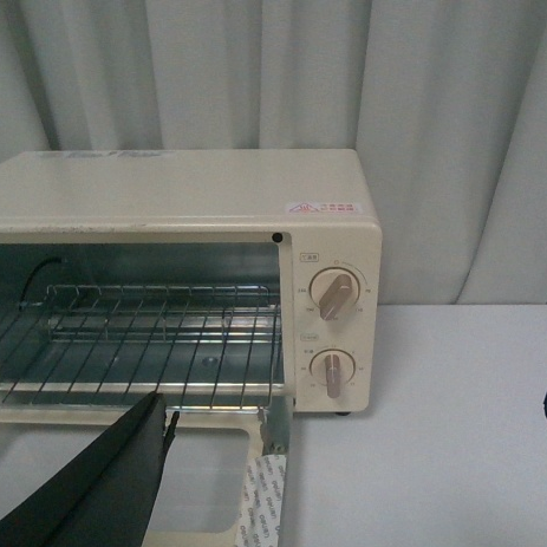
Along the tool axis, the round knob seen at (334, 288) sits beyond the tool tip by 216 millimetres.
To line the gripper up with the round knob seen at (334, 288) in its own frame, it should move 17 millimetres to the right and 98 millimetres down.
